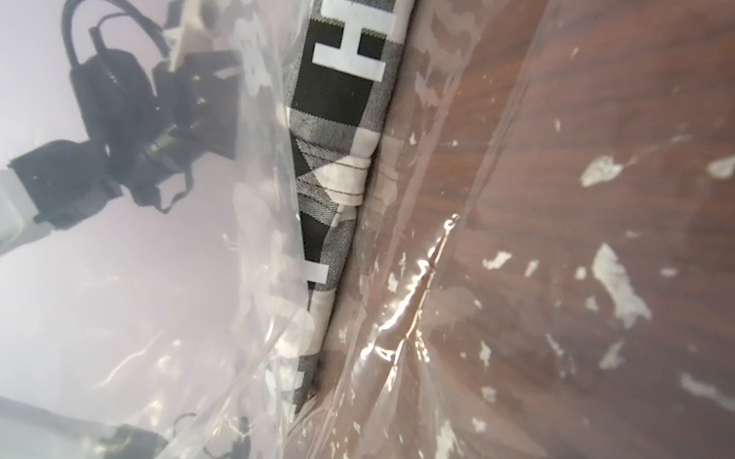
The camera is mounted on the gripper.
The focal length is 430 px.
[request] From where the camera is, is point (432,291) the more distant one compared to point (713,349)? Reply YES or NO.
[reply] YES
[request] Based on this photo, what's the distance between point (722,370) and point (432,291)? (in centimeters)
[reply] 7.7 cm
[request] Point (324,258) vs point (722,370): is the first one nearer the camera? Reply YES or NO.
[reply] NO
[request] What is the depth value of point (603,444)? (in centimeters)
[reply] 8.4 cm
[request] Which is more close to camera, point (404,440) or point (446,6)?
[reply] Point (404,440)
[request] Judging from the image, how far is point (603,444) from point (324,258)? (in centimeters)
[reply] 17.3 cm
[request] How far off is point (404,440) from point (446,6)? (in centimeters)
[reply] 14.6 cm
